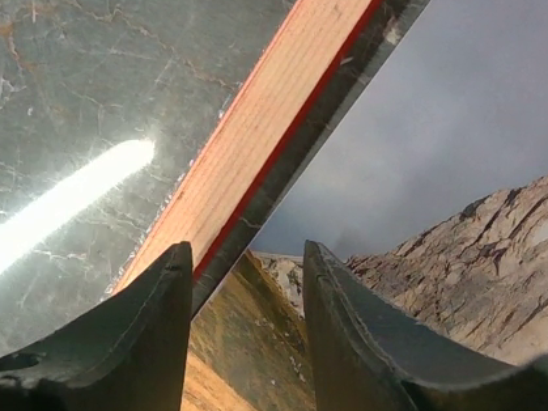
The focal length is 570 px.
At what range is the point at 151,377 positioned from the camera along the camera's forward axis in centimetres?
8.7

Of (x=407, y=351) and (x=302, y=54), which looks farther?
(x=302, y=54)

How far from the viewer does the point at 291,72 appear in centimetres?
15.9

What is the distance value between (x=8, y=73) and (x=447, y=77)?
141 millimetres

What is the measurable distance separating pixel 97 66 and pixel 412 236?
0.112 m

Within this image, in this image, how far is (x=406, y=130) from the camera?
0.524 feet

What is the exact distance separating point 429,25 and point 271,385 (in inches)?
4.46

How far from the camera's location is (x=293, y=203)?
0.164 metres

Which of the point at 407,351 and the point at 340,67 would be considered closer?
the point at 407,351

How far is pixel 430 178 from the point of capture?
0.159 m

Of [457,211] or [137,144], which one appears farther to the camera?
[137,144]

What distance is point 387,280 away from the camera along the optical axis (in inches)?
6.36

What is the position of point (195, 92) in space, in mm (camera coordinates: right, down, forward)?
(-25, -36, 176)

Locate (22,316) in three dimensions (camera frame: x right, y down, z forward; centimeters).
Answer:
(-8.7, 3.8, 19.2)

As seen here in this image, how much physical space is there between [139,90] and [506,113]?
110 mm

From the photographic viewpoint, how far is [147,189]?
181 millimetres

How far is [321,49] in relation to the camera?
157 millimetres

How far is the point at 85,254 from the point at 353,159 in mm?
94

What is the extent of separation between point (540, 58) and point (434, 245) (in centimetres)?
5.8

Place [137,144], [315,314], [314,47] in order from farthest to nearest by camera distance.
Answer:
[137,144] → [314,47] → [315,314]

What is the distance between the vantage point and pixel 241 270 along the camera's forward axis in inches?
6.60

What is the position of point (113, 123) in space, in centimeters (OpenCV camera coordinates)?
(-5.3, -2.7, 18.2)

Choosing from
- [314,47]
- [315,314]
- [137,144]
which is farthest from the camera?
[137,144]
